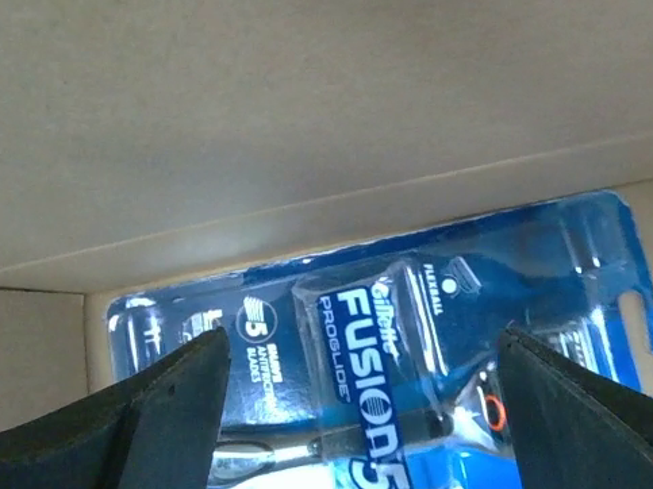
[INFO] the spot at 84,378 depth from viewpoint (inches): 9.4
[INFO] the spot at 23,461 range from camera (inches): 2.5
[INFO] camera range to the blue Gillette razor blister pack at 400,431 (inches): 8.3
